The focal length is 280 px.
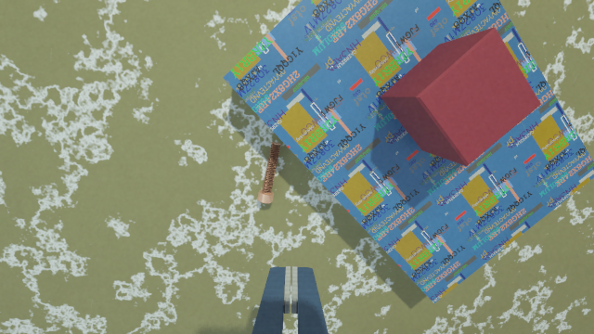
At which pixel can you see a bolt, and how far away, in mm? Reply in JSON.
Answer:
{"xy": [270, 174], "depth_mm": 222}

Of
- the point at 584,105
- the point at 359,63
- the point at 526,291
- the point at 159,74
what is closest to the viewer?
the point at 359,63

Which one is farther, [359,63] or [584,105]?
[584,105]

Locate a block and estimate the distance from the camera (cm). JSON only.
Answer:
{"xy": [462, 96], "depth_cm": 14.5}

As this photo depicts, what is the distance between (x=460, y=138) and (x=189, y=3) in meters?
0.20

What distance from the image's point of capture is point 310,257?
254 millimetres

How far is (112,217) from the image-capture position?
22.8 centimetres

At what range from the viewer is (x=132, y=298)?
247mm

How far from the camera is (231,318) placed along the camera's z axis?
0.26m

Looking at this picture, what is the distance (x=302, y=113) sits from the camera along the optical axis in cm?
18.9

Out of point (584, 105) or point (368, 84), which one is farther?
point (584, 105)

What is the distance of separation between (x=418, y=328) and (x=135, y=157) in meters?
0.31

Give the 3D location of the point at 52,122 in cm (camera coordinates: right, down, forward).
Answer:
(-17.9, -3.2, 20.7)

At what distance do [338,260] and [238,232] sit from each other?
93 millimetres

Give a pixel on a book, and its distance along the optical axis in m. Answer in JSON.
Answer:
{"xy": [374, 155], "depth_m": 0.201}

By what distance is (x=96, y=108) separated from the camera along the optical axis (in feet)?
0.68

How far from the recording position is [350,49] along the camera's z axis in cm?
18.2

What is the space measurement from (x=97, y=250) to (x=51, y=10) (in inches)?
7.10

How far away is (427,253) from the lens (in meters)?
0.23

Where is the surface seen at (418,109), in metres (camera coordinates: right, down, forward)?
(0.065, -0.031, 0.152)
